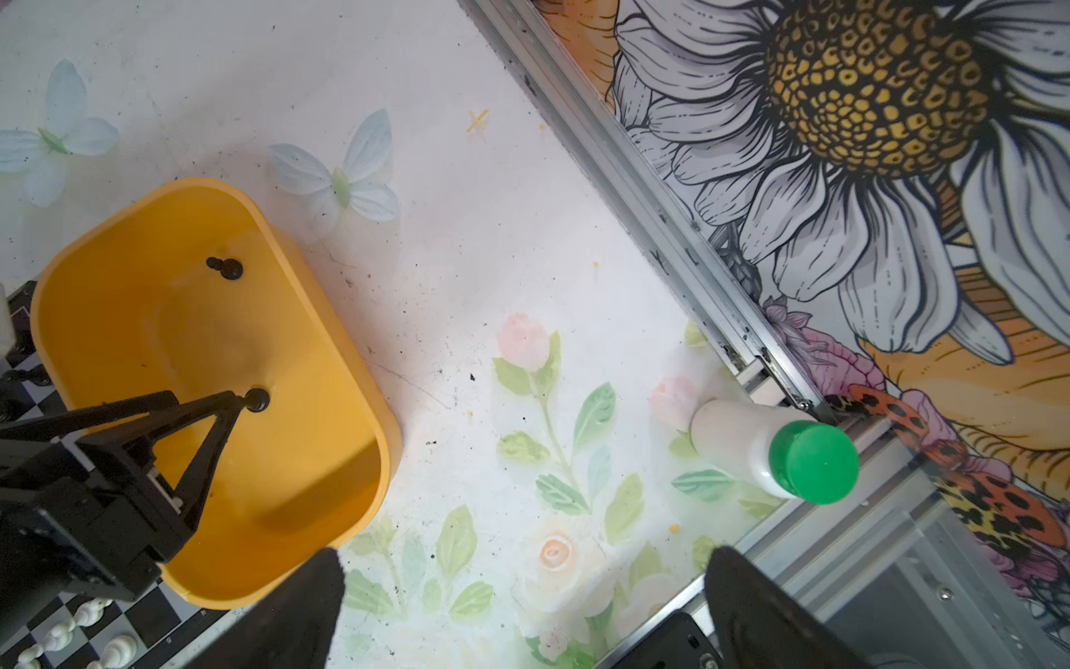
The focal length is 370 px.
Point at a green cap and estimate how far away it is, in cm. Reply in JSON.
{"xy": [811, 451], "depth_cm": 19.8}
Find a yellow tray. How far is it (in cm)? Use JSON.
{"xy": [142, 324], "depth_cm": 30.0}
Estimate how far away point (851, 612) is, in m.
0.303
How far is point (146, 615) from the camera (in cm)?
28.2
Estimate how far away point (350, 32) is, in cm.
31.4
